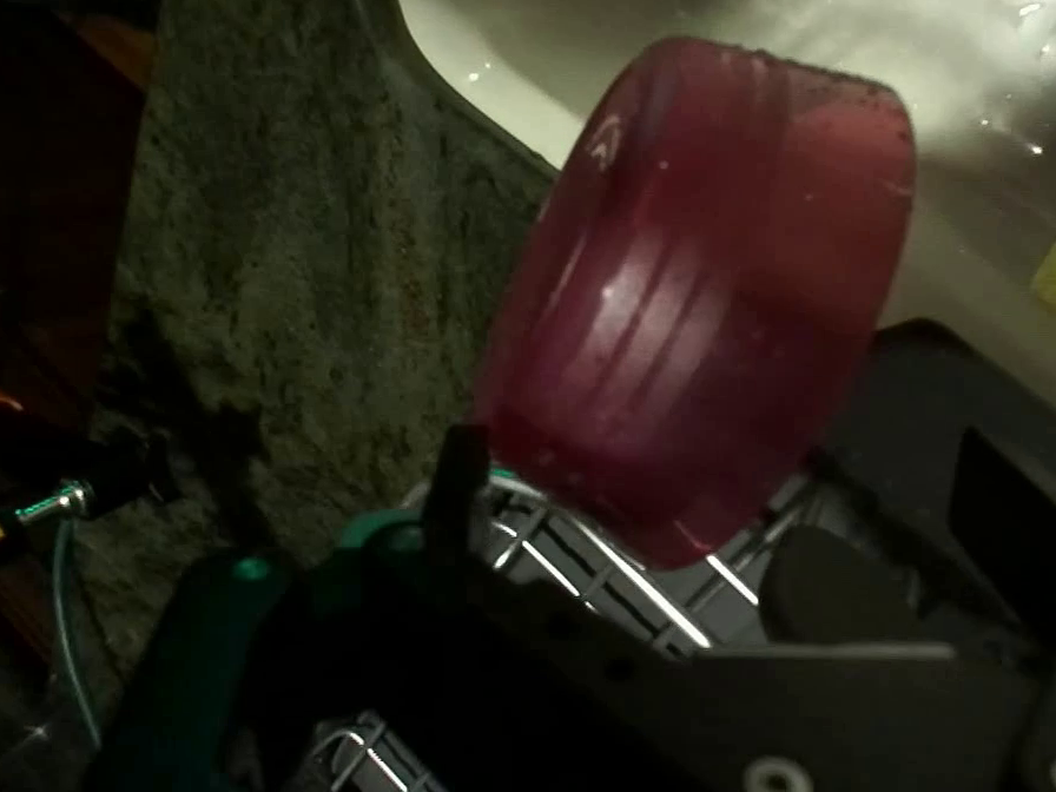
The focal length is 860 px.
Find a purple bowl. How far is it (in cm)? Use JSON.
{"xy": [701, 296], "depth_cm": 14.1}
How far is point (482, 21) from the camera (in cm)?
36.8
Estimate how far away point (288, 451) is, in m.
0.466
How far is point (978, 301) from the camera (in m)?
0.318
